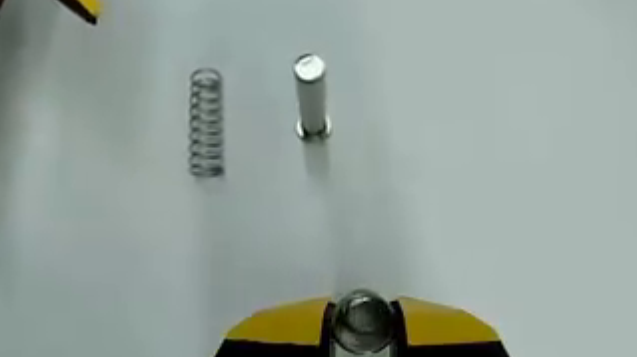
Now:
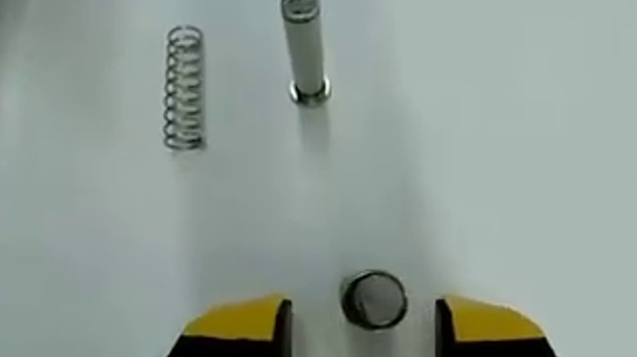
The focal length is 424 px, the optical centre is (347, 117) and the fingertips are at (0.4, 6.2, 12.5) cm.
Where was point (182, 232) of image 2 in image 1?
[204, 249]
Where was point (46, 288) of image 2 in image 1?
[78, 299]
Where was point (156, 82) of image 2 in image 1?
[181, 117]
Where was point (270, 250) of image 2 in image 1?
[280, 267]
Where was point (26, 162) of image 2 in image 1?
[59, 182]
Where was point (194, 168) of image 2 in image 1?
[214, 193]
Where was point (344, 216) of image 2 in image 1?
[341, 239]
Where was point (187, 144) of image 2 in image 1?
[209, 172]
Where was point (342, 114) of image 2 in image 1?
[341, 148]
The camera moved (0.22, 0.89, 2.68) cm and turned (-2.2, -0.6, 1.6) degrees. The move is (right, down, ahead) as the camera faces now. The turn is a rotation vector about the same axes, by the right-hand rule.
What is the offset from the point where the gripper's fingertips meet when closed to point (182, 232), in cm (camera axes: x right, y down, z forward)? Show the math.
In image 1: (204, 249)
Lens distortion: significant, but it mostly cancels in the depth
Corrected for the turn = (204, 249) rotated by (2.2, 0.6, -1.6) degrees = (214, 235)
Disparity in x = 214 - 182 = 32 px
Pixels from centre = 214 - 347 = -133 px
Depth = (focal length × move right - pixels from centre × move ahead) / disparity = (424 × 0.22 - (-133) × 2.68) / 32 = (93.28 - (-356.44)) / 32 = 449.72 / 32 = 14.1 cm
Right of the camera ≈ -5.9 cm
Down from the camera ≈ 4.1 cm
Offset = (right, down, depth) - fingertips = (-5.9, 4.1, 14.1) - (0.4, 6.2, 12.5) = (-6.3, -2.1, 1.6) cm
Between the fingers? no
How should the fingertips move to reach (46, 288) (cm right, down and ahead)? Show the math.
In image 1: (78, 299)
Lens distortion: too large to triangulate
Estimated depth ≈ 13.2 cm
Right of the camera ≈ -12.5 cm
Down from the camera ≈ 7.1 cm
Offset = (right, down, depth) - fingertips = (-12.5, 7.1, 13.2) - (0.4, 6.2, 12.5) = (-12.9, 0.9, 0.7) cm
Between the fingers? no
